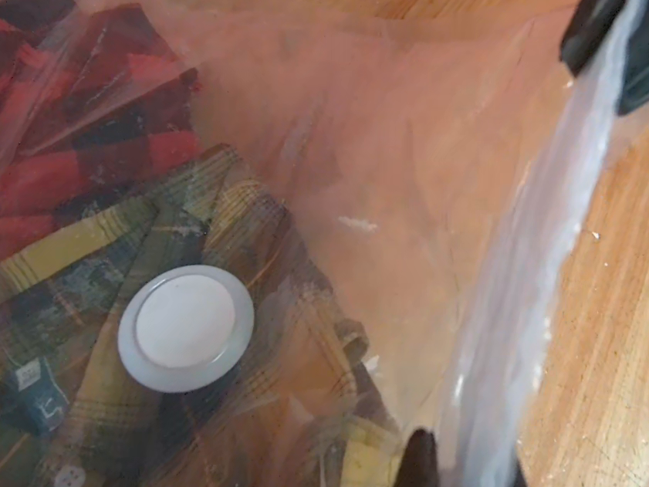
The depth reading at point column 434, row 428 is 28 cm.
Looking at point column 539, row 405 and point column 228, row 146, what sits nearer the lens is point column 539, row 405.
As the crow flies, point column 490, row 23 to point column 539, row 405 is 31 cm.
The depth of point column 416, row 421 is 28 cm.
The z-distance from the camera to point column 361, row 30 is 43 cm.
